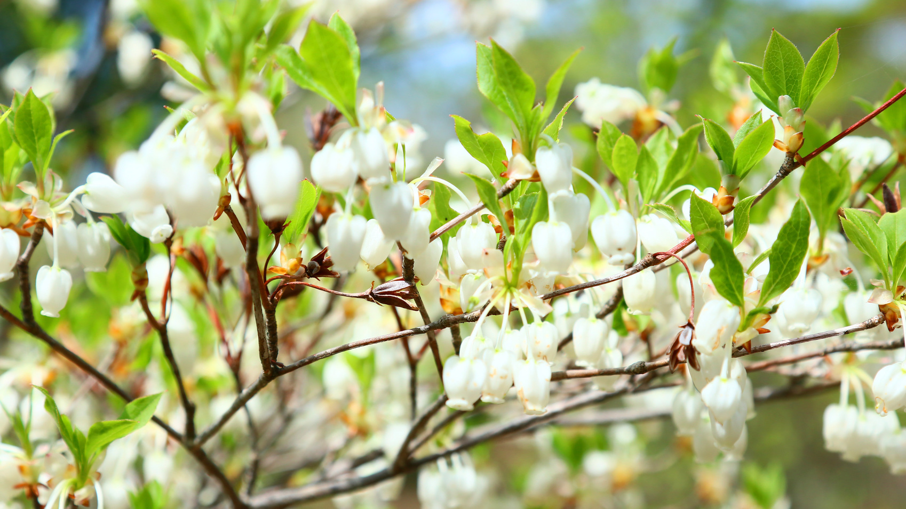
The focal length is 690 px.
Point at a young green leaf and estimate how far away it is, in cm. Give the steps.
Pixel: (787, 253)
Edges: (761, 305), (804, 204)
Size in the image = sqrt((804 - 761)^2 + (305 - 204)^2) = 110 px
Physical size: about 1.7 cm
Distance = focal length * physical size / size in the image = 690 * 1.7 / 110 = 10.7 cm
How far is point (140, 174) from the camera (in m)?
0.079
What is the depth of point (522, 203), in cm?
11.1
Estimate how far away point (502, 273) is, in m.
0.108
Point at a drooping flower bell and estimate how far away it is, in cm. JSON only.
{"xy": [275, 180], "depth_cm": 7.7}
